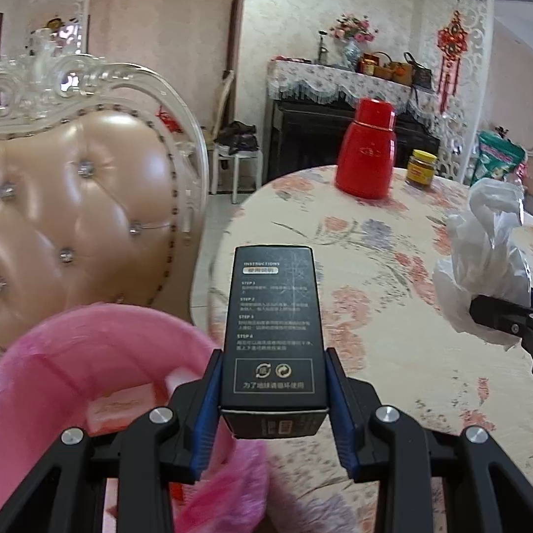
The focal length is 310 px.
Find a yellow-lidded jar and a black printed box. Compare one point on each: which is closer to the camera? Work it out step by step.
Yellow-lidded jar: pixel (422, 168), depth ≈ 78.7 cm
Black printed box: pixel (273, 323), depth ≈ 11.8 cm
Depths: 11.8 < 78.7
Closer: black printed box
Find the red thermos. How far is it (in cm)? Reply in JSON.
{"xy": [368, 148], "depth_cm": 61.2}
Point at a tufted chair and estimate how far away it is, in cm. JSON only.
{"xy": [48, 224], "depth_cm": 32.7}
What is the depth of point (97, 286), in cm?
41.7
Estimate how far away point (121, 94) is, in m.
0.371
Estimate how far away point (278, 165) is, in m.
2.288
